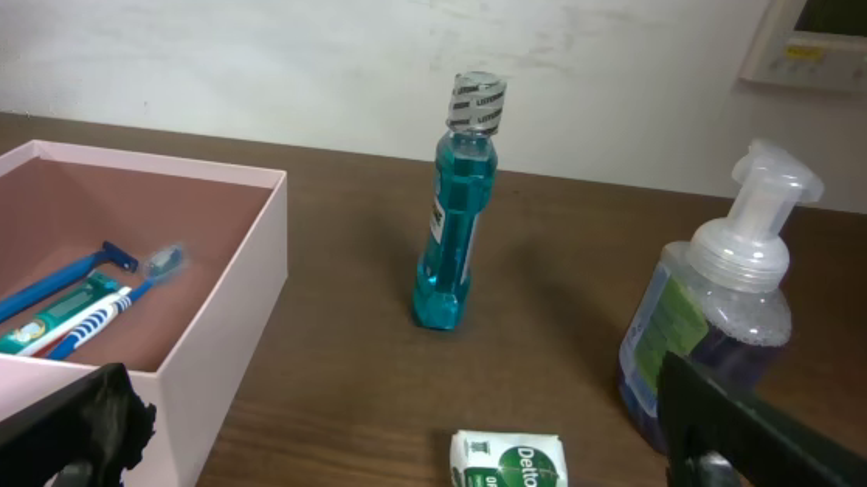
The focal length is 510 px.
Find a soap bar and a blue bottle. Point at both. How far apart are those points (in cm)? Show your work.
Soap bar: pixel (495, 458), depth ~ 24.1 cm
Blue bottle: pixel (464, 152), depth ~ 30.0 cm
Offset across the image ~ 15.3 cm
Depth offset = 30.0 - 24.1 = 5.9 cm
Total distance = sqrt(offset across the image**2 + depth offset**2) = sqrt(15.3**2 + 5.9**2) = 16.4 cm
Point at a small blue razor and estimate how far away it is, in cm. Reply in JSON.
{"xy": [112, 255], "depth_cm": 39.0}
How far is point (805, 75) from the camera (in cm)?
53.0
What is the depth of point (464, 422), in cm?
29.4
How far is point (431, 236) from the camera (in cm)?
34.0
